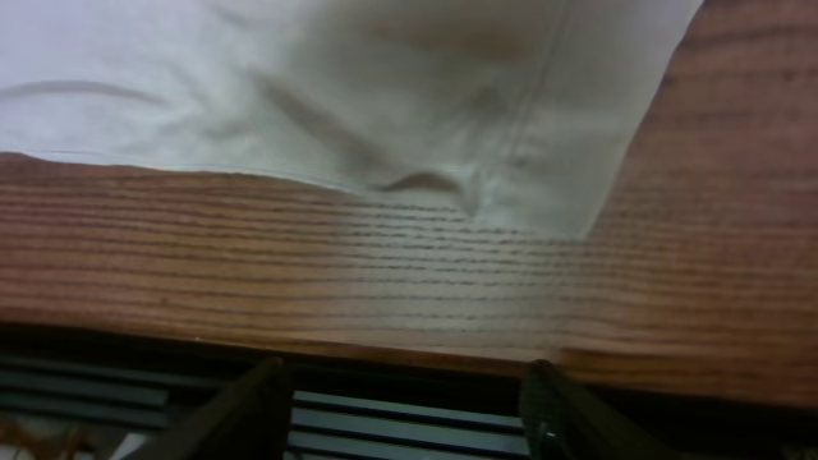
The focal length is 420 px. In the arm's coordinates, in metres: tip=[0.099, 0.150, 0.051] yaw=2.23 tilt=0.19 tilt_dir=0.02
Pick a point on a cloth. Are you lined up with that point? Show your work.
Cloth: at (464, 104)
Where the gripper would land: (427, 227)
Offset right in the picture ~ 0.009 m
Offset up in the picture ~ 0.046 m
Picture right, in the arm's axes = (cos(yaw), sin(yaw)) = (cos(2.23), sin(2.23)) = (-0.612, 0.790)
Picture up, in the arm's axes = (-sin(yaw), cos(yaw)) = (-0.790, -0.612)
Move = offset right * picture right + offset up * picture up = 0.009 * (-0.612, 0.790) + 0.046 * (-0.790, -0.612) = (-0.042, -0.021) m
Target = tip + move = (0.099, 0.150) + (-0.042, -0.021) = (0.057, 0.129) m
Length of the move = sqrt((-0.042)**2 + (-0.021)**2) = 0.047 m
Lined up (within 0.02 m)? 0.047 >= 0.02, so no
